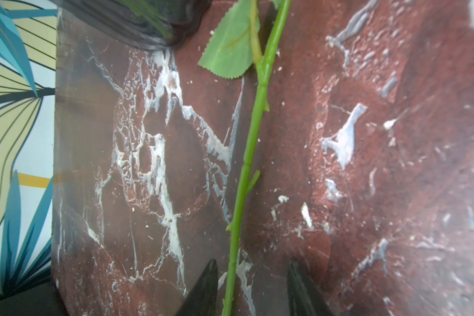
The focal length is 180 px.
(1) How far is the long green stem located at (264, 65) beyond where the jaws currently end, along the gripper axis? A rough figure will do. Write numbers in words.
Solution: Thirty-two millimetres
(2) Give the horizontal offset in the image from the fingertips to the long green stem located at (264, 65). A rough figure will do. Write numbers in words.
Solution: Right: six millimetres
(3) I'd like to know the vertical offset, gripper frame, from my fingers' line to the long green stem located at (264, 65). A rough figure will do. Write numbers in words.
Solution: Up: eighty-seven millimetres
